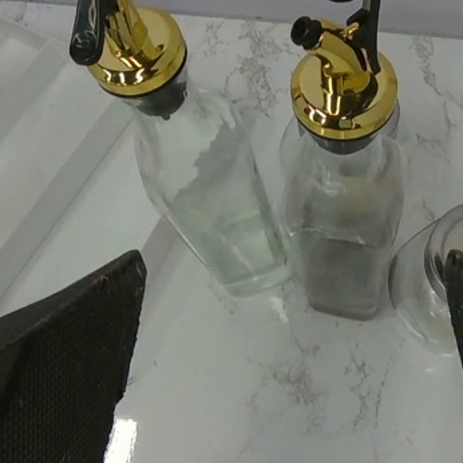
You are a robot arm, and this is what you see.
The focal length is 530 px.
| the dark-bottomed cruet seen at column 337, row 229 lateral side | Right. |
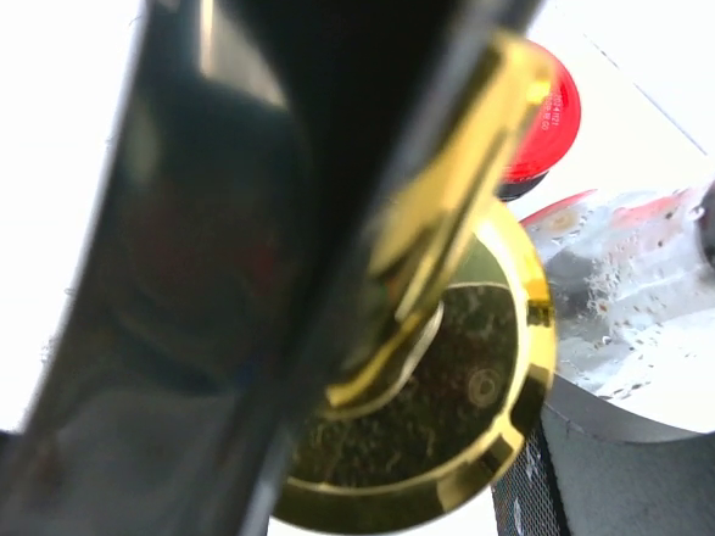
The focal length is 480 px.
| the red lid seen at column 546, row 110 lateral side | Right. |
